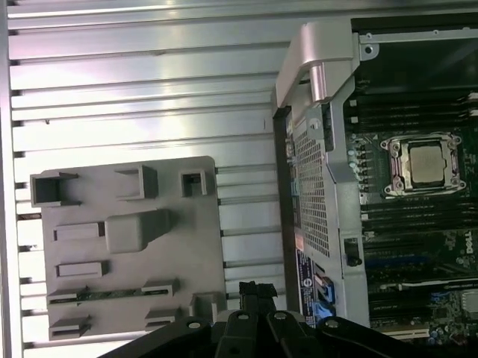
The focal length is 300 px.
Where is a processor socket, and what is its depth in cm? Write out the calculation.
Location: (423, 159)
Endpoints: (391, 167), (457, 162)
Size in the image = √((457 − 391)² + (167 − 162)²) = 66 px
Real size ≈ 8.3 cm
Depth = focal length × real size ÷ size in the image = 300 × 8.3 ÷ 66 = 37.7 cm
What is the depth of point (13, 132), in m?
0.37
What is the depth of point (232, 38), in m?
0.38
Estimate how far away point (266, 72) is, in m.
0.38
